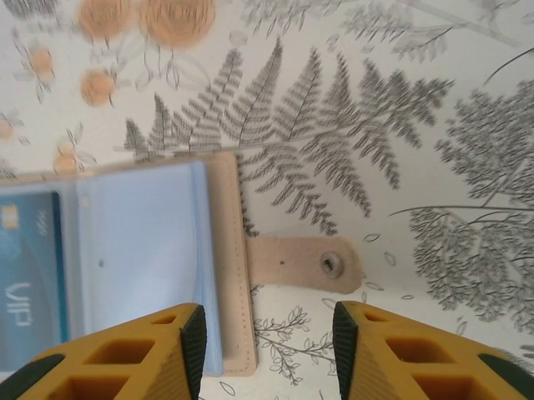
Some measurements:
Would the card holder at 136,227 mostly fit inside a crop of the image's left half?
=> yes
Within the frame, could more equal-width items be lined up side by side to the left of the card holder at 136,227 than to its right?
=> no
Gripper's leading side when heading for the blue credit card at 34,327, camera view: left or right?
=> left
